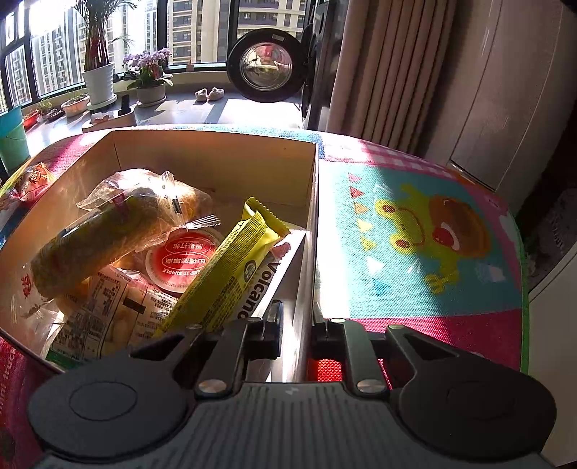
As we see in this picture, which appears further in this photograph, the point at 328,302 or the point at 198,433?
the point at 328,302

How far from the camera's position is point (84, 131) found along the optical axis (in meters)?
0.792

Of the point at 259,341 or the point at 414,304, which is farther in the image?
the point at 414,304

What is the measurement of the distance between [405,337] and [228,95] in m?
2.429

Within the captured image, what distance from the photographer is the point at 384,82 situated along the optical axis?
2.014ft

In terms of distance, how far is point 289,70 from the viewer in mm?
1417

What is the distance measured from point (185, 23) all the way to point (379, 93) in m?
2.376

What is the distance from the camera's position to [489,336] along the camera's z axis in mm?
182

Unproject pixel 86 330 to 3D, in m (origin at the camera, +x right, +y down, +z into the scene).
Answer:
(-0.112, 0.047, 0.107)

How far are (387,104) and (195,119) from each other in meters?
1.474

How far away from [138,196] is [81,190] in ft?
0.350

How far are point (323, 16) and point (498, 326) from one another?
4.175 ft

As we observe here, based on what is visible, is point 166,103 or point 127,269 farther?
point 166,103

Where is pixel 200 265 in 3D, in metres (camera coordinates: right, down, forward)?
(-0.064, 0.015, 0.177)

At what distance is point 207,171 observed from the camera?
232 millimetres

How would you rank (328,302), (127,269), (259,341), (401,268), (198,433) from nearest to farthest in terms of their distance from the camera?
(198,433)
(259,341)
(127,269)
(328,302)
(401,268)

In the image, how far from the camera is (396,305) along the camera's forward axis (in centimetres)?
19.7

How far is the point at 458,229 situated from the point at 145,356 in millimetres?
311

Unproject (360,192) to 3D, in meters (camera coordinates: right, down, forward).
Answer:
(0.073, -0.056, 0.286)

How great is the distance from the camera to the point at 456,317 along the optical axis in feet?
0.637

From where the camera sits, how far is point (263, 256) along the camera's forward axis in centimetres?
16.3

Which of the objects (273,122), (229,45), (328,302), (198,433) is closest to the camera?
(198,433)

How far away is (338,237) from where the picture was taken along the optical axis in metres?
0.238
